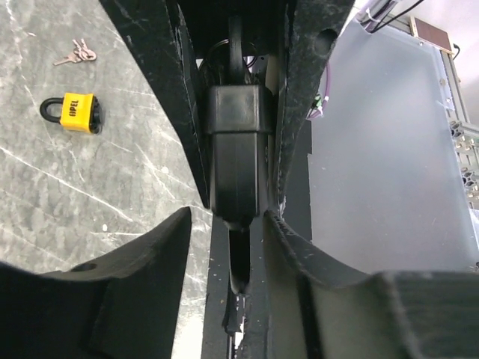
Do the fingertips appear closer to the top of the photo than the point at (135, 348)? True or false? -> True.
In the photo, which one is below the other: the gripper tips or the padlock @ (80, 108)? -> In the photo, the gripper tips are below the padlock @ (80, 108).
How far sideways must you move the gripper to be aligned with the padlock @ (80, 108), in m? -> Something like 0.194 metres left.
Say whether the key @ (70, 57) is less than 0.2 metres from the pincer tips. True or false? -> false
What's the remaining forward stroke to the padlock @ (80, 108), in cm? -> Estimated 21.6 centimetres.
